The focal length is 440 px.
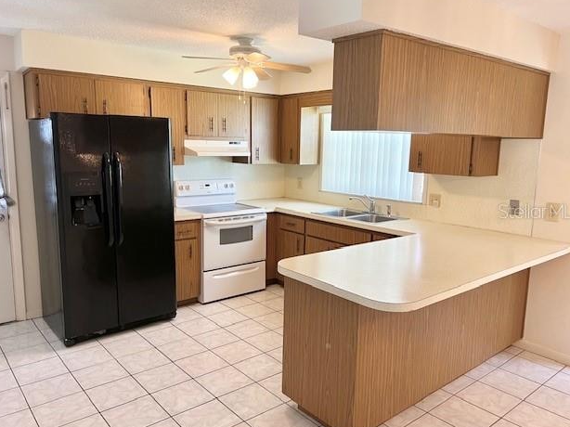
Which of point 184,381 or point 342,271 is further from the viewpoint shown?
point 184,381

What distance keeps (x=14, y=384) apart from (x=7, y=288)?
128 cm

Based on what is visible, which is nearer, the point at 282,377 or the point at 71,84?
the point at 282,377

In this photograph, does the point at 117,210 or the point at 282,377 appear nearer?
the point at 282,377

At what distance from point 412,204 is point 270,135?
5.82 feet

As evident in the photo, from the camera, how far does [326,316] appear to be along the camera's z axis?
7.33ft

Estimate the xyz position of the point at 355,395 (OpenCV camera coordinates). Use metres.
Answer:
(0.34, 0.90, 2.15)

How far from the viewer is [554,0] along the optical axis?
7.59 ft

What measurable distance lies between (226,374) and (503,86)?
2565 mm

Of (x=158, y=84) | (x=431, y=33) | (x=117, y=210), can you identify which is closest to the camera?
(x=431, y=33)

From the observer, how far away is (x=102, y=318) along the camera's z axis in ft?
11.2

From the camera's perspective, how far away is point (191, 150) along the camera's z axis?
4.14 m

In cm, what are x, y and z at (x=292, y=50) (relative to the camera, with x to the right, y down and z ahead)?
(7, -143, 383)

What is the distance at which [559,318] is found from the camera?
3.13 m

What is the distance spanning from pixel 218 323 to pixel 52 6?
2596 millimetres

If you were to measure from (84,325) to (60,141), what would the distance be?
4.52 ft

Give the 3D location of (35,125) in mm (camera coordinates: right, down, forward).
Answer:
(-1966, -692, 3454)

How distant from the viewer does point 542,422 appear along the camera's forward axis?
7.97ft

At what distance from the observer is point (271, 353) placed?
10.6ft

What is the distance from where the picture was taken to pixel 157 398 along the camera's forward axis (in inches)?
104

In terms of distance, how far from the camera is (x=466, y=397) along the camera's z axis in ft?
8.75

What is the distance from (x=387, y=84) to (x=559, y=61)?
1.75m

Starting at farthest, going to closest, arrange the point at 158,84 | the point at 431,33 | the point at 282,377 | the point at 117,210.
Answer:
1. the point at 158,84
2. the point at 117,210
3. the point at 282,377
4. the point at 431,33
